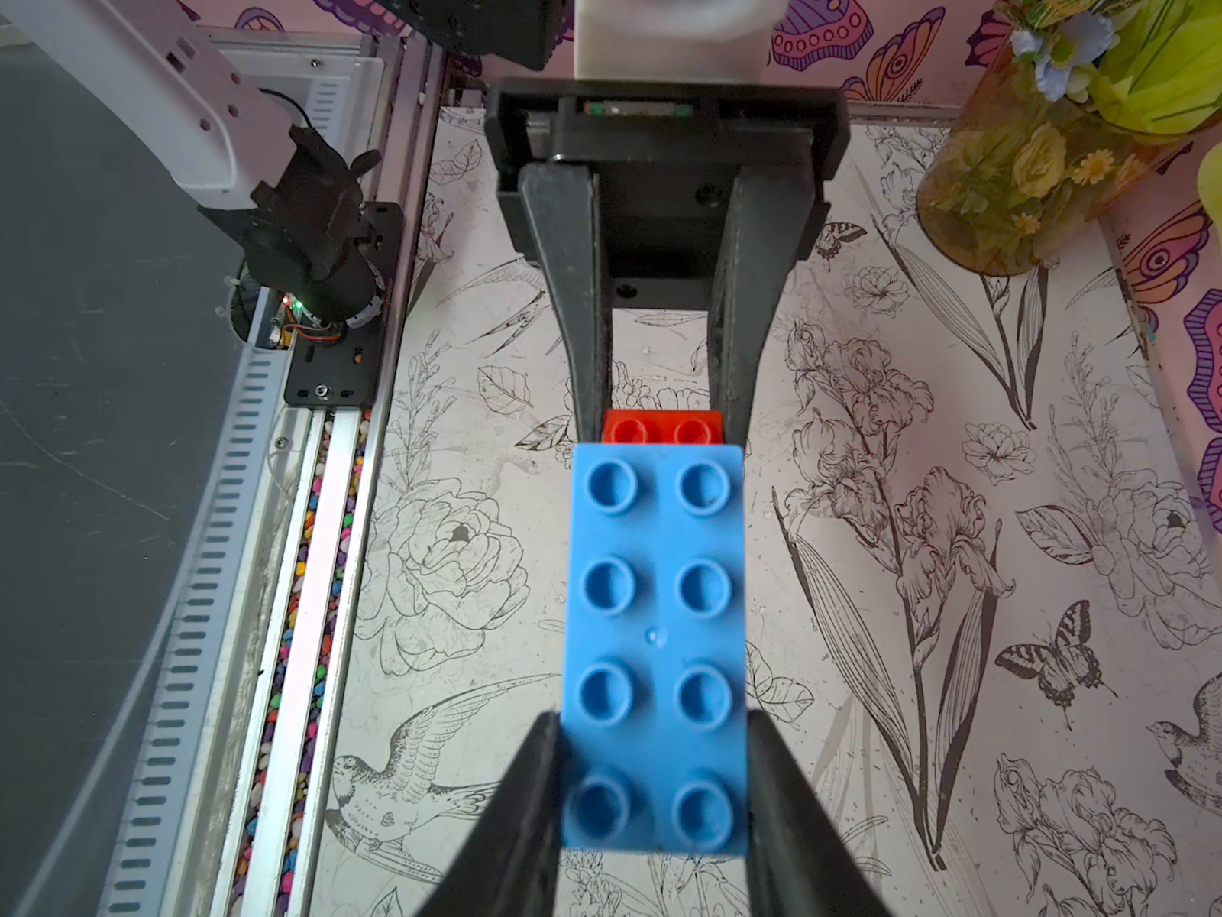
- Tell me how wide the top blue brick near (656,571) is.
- ~3.0 centimeters
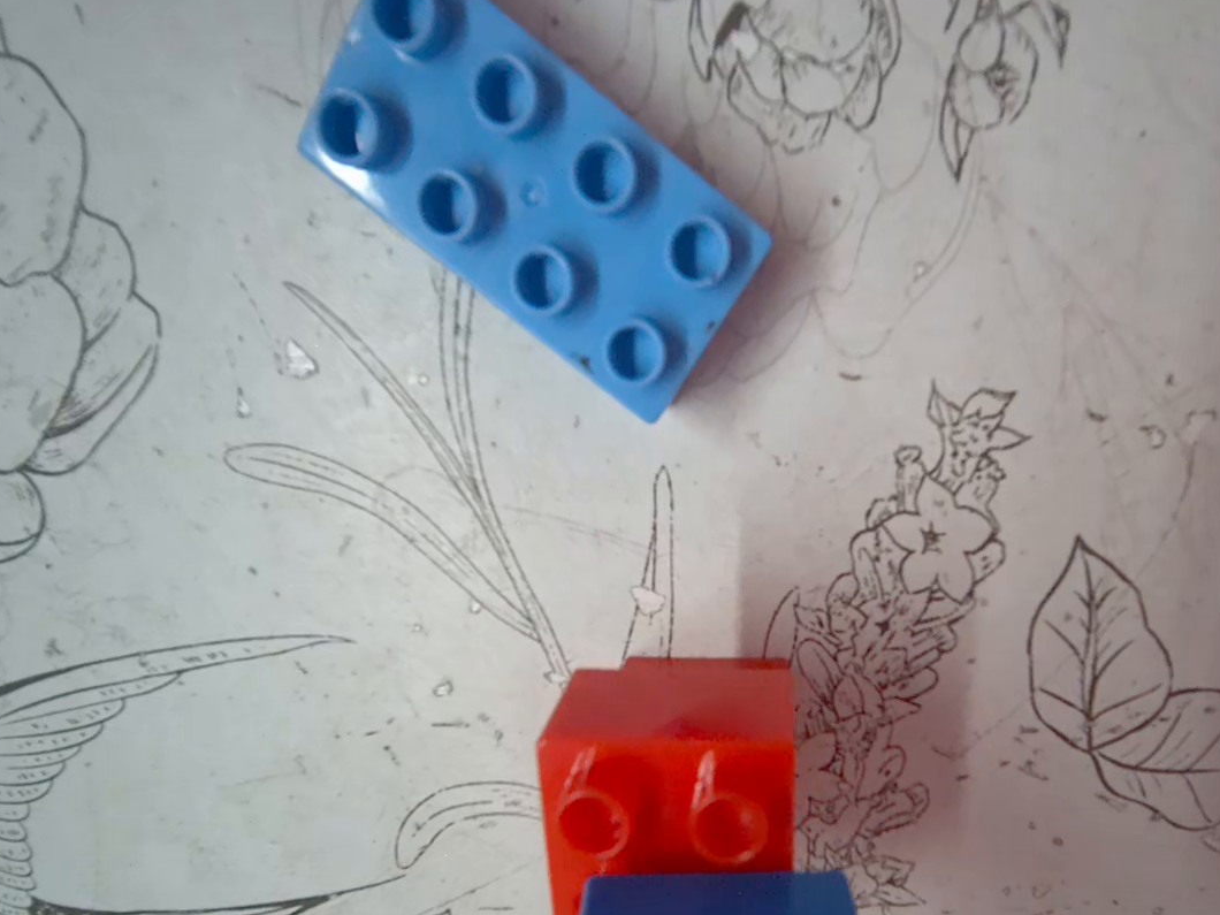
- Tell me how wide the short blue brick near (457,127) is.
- ~3.1 centimeters
